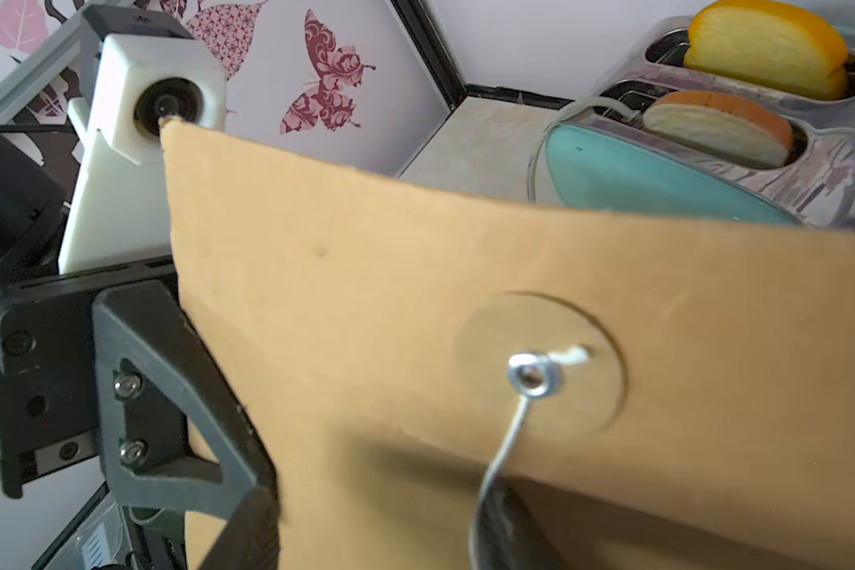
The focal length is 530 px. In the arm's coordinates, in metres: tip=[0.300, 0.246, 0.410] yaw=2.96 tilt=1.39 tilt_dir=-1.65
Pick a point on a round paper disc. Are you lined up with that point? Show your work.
Round paper disc: at (540, 367)
Going straight down, the gripper lands at: (418, 548)
Offset right in the picture ≈ 0.038 m
Offset up in the picture ≈ 0.004 m
Picture right, in the arm's axes = (cos(yaw), sin(yaw)) = (cos(2.96), sin(2.96)) = (-0.984, 0.181)
Picture up, in the arm's axes = (-sin(yaw), cos(yaw)) = (-0.181, -0.984)
Move = offset right * picture right + offset up * picture up = 0.038 * (-0.984, 0.181) + 0.004 * (-0.181, -0.984) = (-0.038, 0.003) m
Goal = tip + move = (0.300, 0.246) + (-0.038, 0.003) = (0.262, 0.249) m
Length of the move = sqrt((-0.038)^2 + 0.003^2) = 0.038 m
Lined up (within 0.02 m)? 0.038 >= 0.02, so no
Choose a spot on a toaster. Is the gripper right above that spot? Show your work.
Toaster: at (786, 176)
Going straight down, the gripper lands at: (418, 548)
Offset right in the picture ≈ 0.172 m
Offset up in the picture ≈ 0.217 m
Picture right, in the arm's axes = (cos(yaw), sin(yaw)) = (cos(2.96), sin(2.96)) = (-0.984, 0.181)
Picture up, in the arm's axes = (-sin(yaw), cos(yaw)) = (-0.181, -0.984)
Move = offset right * picture right + offset up * picture up = 0.172 * (-0.984, 0.181) + 0.217 * (-0.181, -0.984) = (-0.209, -0.182) m
Goal = tip + move = (0.300, 0.246) + (-0.209, -0.182) = (0.091, 0.064) m
Length of the move = sqrt((-0.209)^2 + (-0.182)^2) = 0.277 m
Lined up (within 0.02 m)? 0.277 >= 0.02, so no
